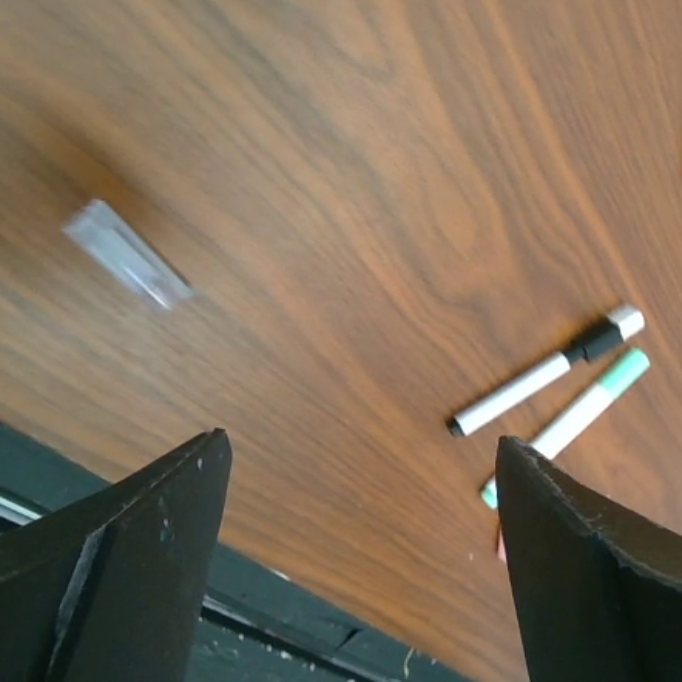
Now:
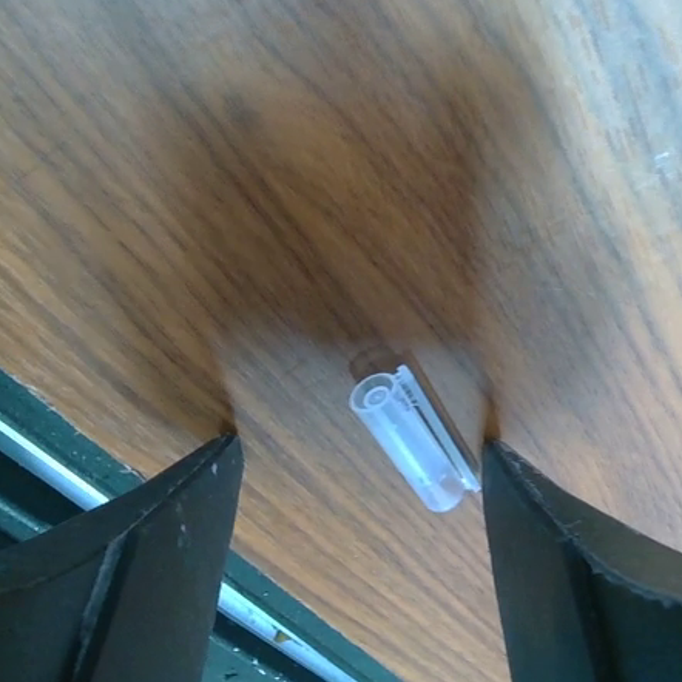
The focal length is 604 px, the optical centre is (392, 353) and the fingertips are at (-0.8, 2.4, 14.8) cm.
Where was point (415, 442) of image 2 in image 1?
[124, 254]
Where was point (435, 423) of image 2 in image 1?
[136, 244]
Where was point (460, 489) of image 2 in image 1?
[174, 294]
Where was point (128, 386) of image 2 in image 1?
out of view
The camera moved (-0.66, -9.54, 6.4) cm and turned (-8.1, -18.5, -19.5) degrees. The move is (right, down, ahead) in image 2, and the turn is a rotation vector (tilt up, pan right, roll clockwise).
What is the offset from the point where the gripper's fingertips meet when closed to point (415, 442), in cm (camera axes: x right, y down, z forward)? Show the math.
In image 1: (124, 254)
Lens distortion: small
Without the rotation = (124, 254) rotated by (8.1, 18.5, 19.5) degrees = (385, 126)
Disparity in y = 126 − 442 = -316 px
Pixels from centre = 126 − 353 = -227 px
Depth = (focal length × move down − pixels from centre × move ahead) ÷ disparity = (604 × (-9.54) − (-227) × 6.4) ÷ (-316) = (-5762.16 − (-1452.8)) ÷ (-316) = -4309.36 ÷ (-316) = 13.6 cm
Right of the camera = (x − centre x) × depth ÷ focal length = (415 − 392) × 13.6 ÷ 604 = 0.5 cm
Down from the camera = (y − centre y) × depth ÷ focal length = (442 − 353) × 13.6 ÷ 604 = 2.0 cm
Offset = (right, down, depth) − fingertips = (0.5, 2.0, 13.6) − (-0.8, 2.4, 14.8) = (1.3, -0.4, -1.2) cm
Between the fingers? maybe
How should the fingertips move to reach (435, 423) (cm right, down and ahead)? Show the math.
In image 1: (136, 244)
Lens distortion: small
Without the rotation = (136, 244) rotated by (8.1, 18.5, 19.5) degrees = (398, 119)
Disparity in y = 119 − 423 = -304 px
Pixels from centre = 119 − 353 = -234 px
Depth = (focal length × move down − pixels from centre × move ahead) ÷ disparity = (604 × (-9.54) − (-234) × 6.4) ÷ (-304) = (-5762.16 − (-1497.6)) ÷ (-304) = -4264.56 ÷ (-304) = 14.0 cm
Right of the camera = (x − centre x) × depth ÷ focal length = (435 − 392) × 14.0 ÷ 604 = 1.0 cm
Down from the camera = (y − centre y) × depth ÷ focal length = (423 − 353) × 14.0 ÷ 604 = 1.6 cm
Offset = (right, down, depth) − fingertips = (1.0, 1.6, 14.0) − (-0.8, 2.4, 14.8) = (1.8, -0.8, -0.8) cm
Between the fingers? maybe
